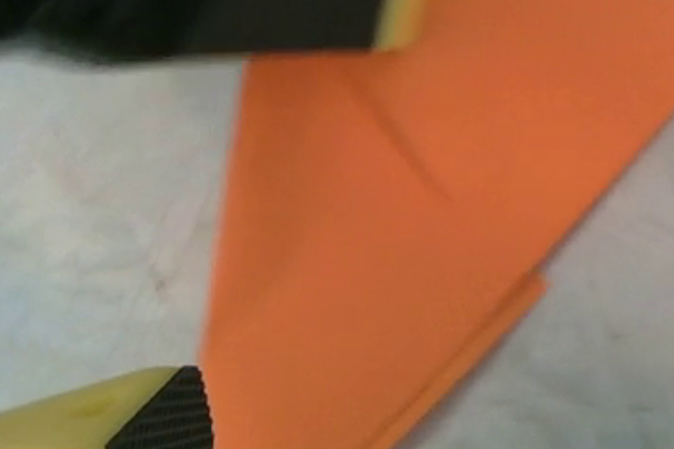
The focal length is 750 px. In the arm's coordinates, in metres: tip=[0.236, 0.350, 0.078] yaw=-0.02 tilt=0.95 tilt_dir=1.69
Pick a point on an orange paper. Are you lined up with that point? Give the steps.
Orange paper: at (406, 185)
Spot straight below the gripper: (521, 445)
Error right in the image ≈ -0.023 m
Error up in the image ≈ 0.056 m
Image right, in the arm's axes = (cos(yaw), sin(yaw)) = (cos(-0.02), sin(-0.02)) = (1.000, -0.020)
Image up, in the arm's axes = (-sin(yaw), cos(yaw)) = (0.020, 1.000)
Move = error right × image right + error up × image up = -0.023 × (1.000, -0.020) + 0.056 × (0.020, 1.000) = (-0.022, 0.056) m
Target = tip + move = (0.236, 0.350) + (-0.022, 0.056) = (0.214, 0.406) m
Distance to move = √((-0.022)² + 0.056²) = 0.060 m
Lined up (within 0.02 m)? 0.060 ≥ 0.02, so no
